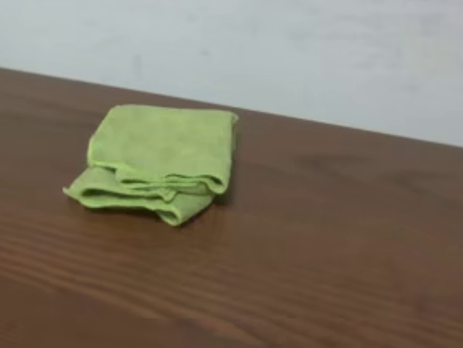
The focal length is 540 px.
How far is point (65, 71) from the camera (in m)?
0.707
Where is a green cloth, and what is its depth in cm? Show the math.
Pixel: (160, 149)
Opposite edges: (87, 154), (230, 172)
Size in the image = sqrt((230 - 87)^2 + (172 - 154)^2) = 144 px
Actual size ≈ 11.7 cm
Distance from the camera = focal length * actual size / size in the image = 540 * 11.7 / 144 = 43.9 cm
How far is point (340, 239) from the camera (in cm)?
42.1
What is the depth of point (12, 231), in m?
0.406
